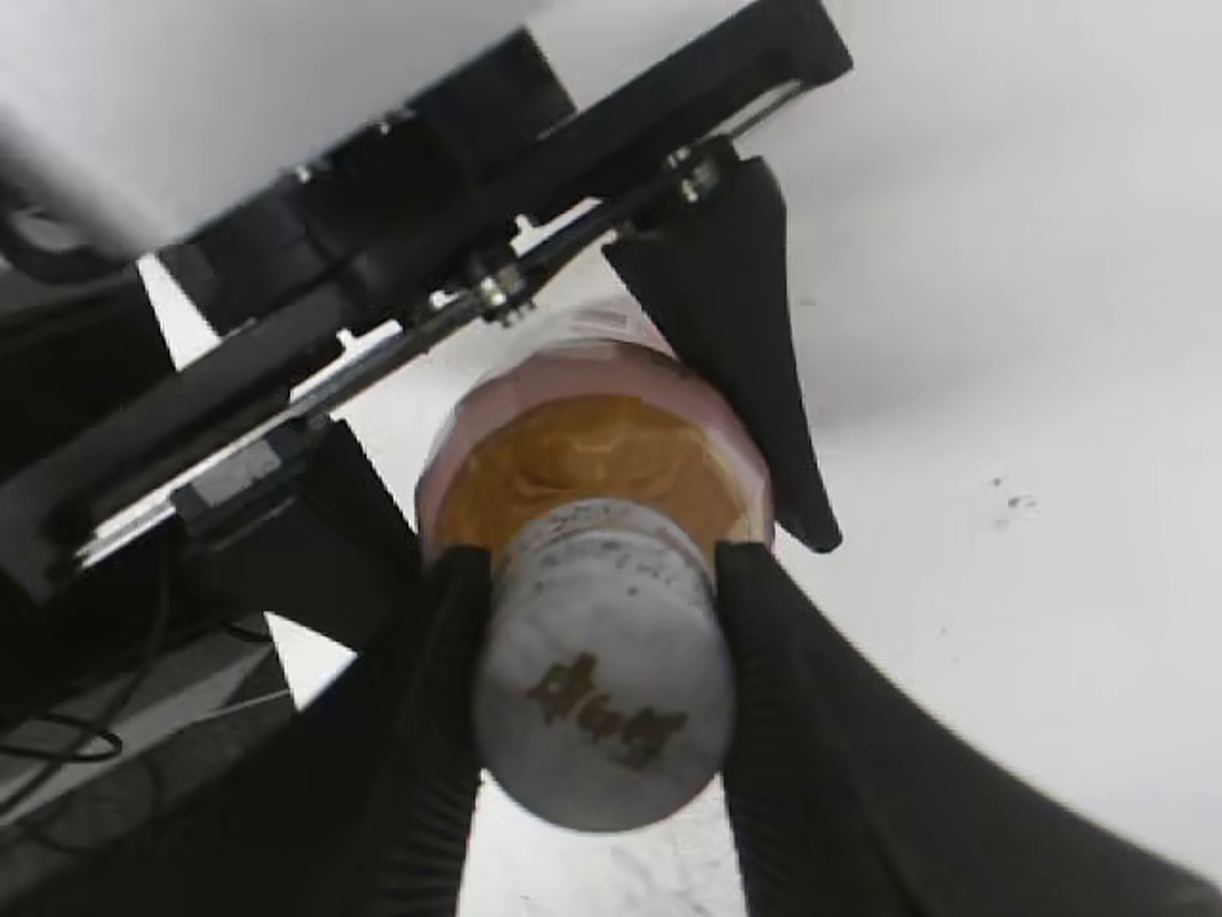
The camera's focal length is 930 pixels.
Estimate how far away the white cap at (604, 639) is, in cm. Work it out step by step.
Real size ≈ 3.6 cm
Opposite edges: (604, 501), (604, 830)
Apparent size = 830 − 501 = 329 px
Distance = focal length × real size / apparent size = 930 × 3.6 / 329 = 10.2 cm
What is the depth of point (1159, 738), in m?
0.338
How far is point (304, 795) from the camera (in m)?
0.069
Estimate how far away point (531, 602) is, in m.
0.096
